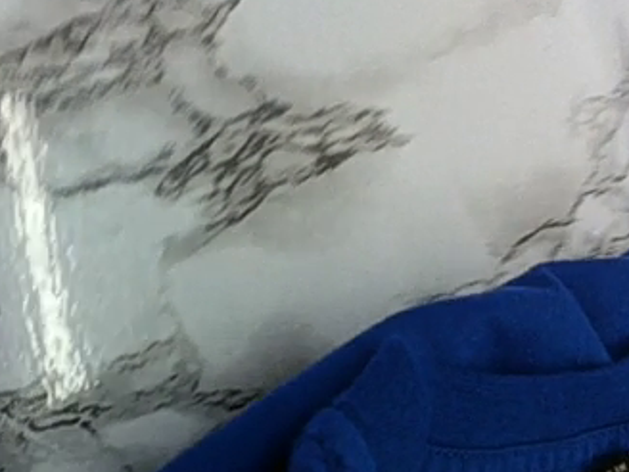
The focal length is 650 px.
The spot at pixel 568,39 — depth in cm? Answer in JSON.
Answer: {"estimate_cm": 21.7}
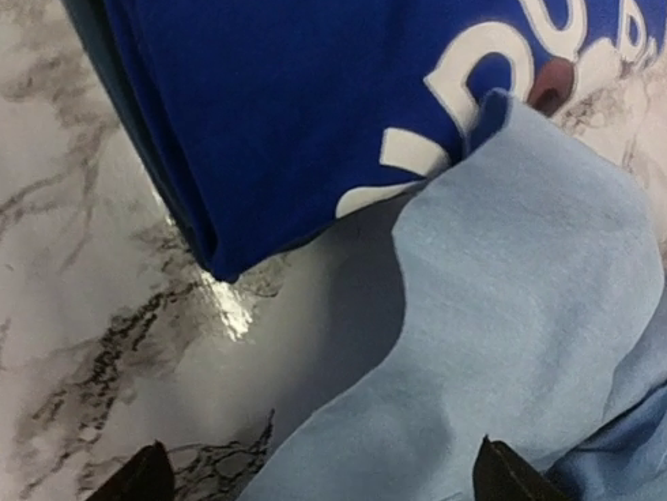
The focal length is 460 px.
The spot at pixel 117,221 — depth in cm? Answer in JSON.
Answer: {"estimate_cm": 12.9}
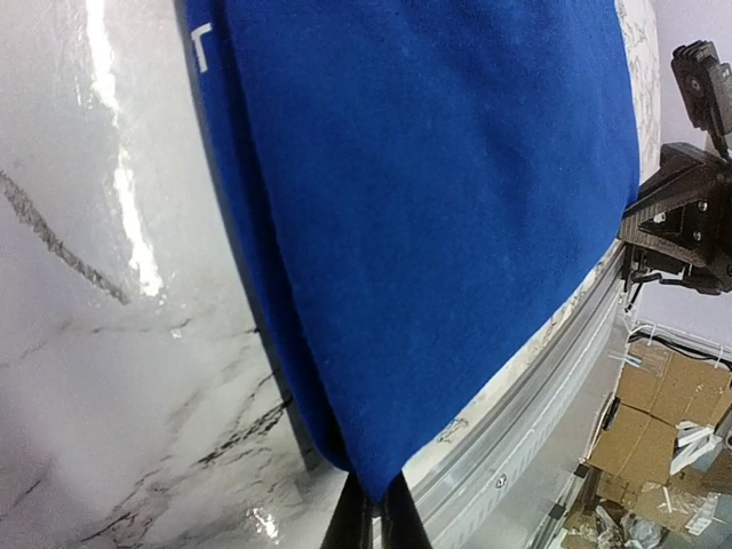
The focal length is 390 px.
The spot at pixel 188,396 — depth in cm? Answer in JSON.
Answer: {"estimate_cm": 6.4}
